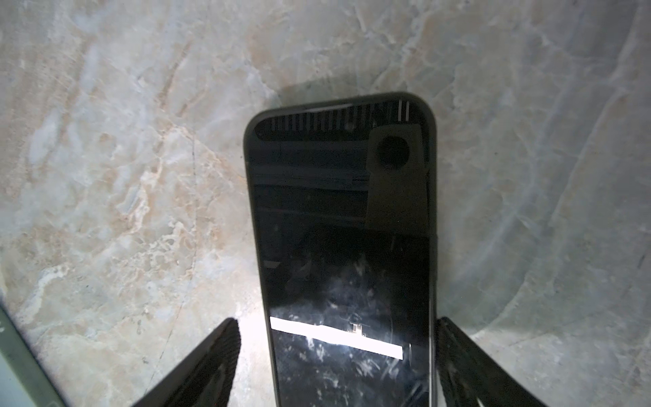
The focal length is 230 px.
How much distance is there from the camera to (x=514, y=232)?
0.087 meters

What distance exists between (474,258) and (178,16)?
0.158 meters

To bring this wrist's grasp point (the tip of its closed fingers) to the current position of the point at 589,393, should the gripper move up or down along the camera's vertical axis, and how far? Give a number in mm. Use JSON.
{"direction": "down", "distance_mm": 21}

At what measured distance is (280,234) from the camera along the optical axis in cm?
9.8

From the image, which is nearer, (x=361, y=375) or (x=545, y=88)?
(x=545, y=88)

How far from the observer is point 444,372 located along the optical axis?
87mm

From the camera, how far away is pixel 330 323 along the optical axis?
99 mm

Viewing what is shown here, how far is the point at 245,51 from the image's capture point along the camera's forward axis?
0.318ft

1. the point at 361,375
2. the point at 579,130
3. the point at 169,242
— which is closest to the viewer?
the point at 579,130

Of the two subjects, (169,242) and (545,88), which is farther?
(169,242)

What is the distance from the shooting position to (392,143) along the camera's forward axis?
79 mm

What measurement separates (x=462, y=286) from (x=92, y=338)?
220mm

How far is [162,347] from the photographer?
136 millimetres

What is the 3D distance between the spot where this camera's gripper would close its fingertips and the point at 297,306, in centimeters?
1.8

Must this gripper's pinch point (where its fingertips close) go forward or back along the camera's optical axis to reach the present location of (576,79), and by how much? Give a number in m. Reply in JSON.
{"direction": "back", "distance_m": 0.018}

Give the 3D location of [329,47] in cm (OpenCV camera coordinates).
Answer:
(-0.2, -5.6, 9.0)

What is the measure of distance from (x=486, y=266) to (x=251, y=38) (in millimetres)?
129

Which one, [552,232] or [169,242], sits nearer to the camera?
[552,232]

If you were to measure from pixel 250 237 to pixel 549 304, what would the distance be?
0.418 ft

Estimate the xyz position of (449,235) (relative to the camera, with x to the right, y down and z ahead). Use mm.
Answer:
(46, 13, 92)

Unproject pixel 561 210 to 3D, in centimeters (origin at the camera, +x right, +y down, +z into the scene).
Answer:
(8.2, 0.3, 8.2)

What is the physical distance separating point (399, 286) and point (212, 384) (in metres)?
0.075

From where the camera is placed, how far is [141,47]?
106mm

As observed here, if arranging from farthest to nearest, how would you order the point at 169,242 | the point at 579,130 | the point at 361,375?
1. the point at 169,242
2. the point at 361,375
3. the point at 579,130

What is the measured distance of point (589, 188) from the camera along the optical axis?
0.262 feet

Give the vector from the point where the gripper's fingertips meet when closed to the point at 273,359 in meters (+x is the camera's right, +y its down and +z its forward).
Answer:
(-0.028, 0.021, 0.016)

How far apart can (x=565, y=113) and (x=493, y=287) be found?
0.064 meters
